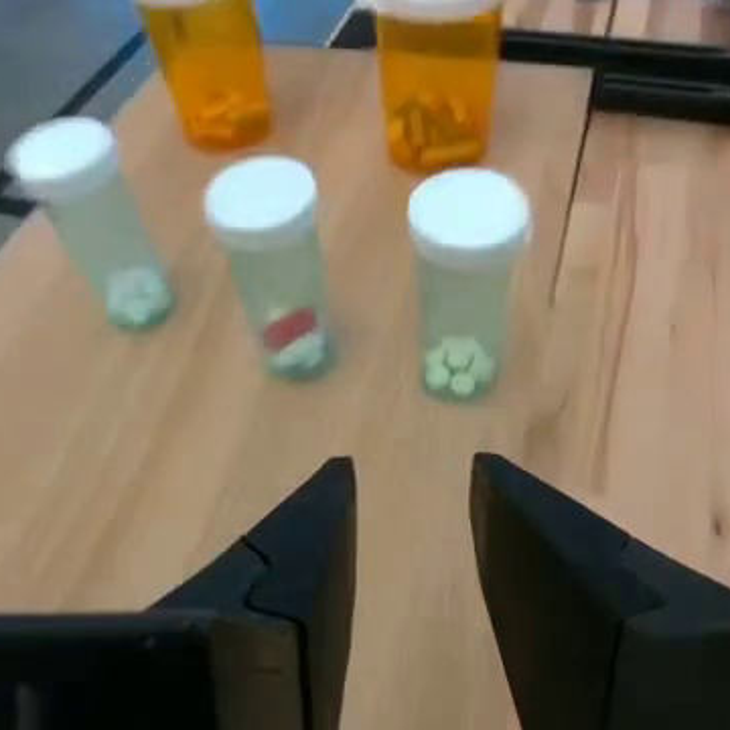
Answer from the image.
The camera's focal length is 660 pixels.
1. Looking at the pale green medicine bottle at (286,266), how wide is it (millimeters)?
I'd estimate 22 millimeters.
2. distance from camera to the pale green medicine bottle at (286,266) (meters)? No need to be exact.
Approximately 0.16 meters.
